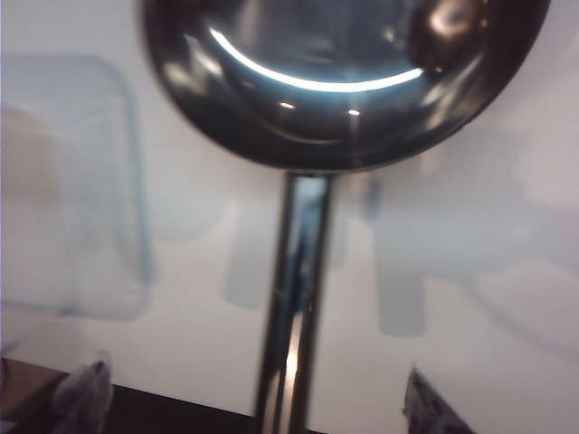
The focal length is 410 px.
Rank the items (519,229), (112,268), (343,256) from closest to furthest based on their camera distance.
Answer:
(519,229) → (343,256) → (112,268)

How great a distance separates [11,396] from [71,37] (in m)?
0.269

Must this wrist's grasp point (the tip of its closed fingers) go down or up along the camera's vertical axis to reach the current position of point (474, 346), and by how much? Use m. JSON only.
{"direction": "down", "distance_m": 0.024}

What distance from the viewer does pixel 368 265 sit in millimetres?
195

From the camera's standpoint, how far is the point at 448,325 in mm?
194

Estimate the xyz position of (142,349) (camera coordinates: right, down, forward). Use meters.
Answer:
(-0.094, 0.083, 0.255)

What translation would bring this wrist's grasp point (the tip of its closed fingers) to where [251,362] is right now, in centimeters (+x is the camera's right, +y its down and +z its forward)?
(-1.6, 4.6, 13.9)

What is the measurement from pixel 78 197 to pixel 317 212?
6.24 inches

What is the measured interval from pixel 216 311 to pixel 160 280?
0.120 ft

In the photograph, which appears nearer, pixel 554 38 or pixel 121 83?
pixel 554 38

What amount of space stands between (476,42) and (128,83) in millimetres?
154

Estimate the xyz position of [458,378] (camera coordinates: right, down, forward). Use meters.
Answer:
(0.080, 0.079, 0.202)

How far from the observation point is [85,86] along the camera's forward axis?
8.12 inches

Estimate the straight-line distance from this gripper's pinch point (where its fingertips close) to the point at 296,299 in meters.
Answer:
0.042

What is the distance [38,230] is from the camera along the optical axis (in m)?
0.246

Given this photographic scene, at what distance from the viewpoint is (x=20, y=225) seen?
0.817 ft

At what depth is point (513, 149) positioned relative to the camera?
163 millimetres

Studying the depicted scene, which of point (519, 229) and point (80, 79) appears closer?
point (519, 229)

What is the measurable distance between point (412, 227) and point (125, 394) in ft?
0.706

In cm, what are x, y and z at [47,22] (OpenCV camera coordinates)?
(-12.1, -9.5, 20.1)

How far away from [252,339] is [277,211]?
78mm

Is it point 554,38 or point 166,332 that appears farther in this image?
point 166,332

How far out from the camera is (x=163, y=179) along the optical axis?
0.211 metres

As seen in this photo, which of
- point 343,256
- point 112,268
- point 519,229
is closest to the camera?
point 519,229

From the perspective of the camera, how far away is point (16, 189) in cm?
24.1

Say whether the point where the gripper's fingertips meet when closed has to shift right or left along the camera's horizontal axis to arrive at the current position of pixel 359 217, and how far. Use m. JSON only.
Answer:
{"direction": "right", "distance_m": 0.039}

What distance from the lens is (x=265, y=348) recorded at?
139 mm
